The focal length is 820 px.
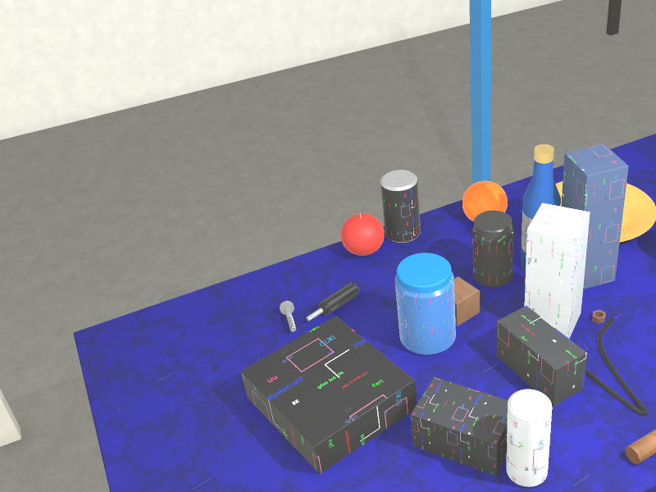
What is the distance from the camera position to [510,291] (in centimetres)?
137.3

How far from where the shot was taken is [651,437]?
3.529ft

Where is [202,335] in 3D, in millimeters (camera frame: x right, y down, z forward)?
(-209, 150, 1375)

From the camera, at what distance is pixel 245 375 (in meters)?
1.21

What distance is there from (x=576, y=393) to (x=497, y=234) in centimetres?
28.0

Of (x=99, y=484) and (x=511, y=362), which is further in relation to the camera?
(x=99, y=484)

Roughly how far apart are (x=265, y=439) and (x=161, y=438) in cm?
15.5

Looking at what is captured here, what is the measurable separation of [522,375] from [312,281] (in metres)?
0.42

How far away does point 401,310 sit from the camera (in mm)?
1246

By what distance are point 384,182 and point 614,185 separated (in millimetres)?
398

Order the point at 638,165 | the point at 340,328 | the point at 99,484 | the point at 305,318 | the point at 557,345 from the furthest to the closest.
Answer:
the point at 99,484
the point at 638,165
the point at 305,318
the point at 340,328
the point at 557,345

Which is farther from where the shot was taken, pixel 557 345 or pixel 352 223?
pixel 352 223

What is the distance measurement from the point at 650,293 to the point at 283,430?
63.5 centimetres

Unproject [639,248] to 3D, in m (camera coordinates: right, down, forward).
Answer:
(0.539, 0.004, 1.424)

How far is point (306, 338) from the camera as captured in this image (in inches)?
49.37

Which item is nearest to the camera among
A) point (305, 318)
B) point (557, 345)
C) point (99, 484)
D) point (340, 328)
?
point (557, 345)

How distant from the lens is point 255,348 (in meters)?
1.34

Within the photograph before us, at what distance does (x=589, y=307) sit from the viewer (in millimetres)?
1322

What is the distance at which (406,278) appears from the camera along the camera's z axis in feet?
3.98

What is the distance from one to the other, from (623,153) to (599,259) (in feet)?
1.41

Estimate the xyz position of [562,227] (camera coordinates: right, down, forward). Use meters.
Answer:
(0.334, -0.026, 1.173)

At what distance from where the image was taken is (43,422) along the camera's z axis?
8.312ft
